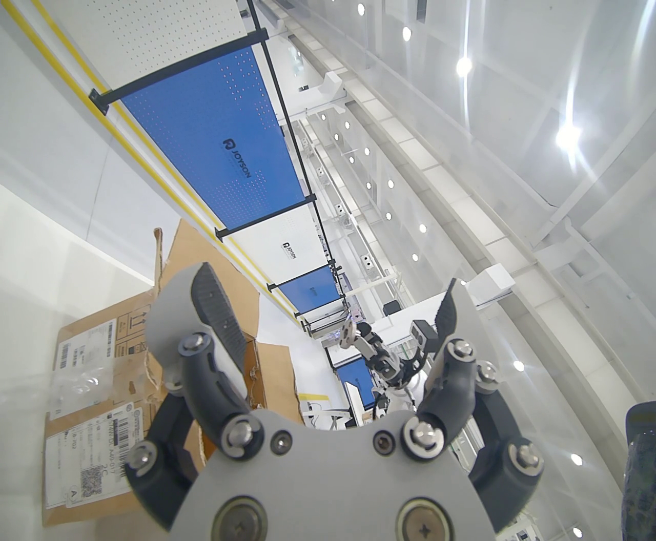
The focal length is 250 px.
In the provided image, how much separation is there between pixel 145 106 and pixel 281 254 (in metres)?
2.014

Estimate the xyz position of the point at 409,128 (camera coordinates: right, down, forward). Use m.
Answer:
(1.984, -3.659, 6.211)

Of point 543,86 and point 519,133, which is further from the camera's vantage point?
point 519,133

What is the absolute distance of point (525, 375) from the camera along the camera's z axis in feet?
15.736

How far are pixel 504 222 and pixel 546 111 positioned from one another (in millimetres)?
2047

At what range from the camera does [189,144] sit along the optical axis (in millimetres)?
1880

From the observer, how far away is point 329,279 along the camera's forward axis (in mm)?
4065

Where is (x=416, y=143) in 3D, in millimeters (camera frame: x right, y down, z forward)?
(2123, -3220, 6096)

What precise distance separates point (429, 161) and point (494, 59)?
2.301 meters

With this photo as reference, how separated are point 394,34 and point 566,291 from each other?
6636 mm

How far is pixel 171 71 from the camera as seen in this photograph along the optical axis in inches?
58.43

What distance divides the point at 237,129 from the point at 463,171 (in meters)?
5.097

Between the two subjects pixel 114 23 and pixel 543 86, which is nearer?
pixel 114 23

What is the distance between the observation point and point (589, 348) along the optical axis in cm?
389.3

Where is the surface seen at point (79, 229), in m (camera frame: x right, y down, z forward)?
(-1.181, -0.194, 1.071)

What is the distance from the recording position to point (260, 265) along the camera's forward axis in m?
3.324

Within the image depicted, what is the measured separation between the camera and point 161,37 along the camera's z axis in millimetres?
1330

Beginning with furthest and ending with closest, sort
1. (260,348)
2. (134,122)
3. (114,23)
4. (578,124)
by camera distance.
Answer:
(578,124)
(134,122)
(114,23)
(260,348)

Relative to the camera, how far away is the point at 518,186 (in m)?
4.307

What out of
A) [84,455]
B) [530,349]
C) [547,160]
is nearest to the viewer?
[84,455]

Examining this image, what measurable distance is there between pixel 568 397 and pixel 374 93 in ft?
28.624

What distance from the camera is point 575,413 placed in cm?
432.2
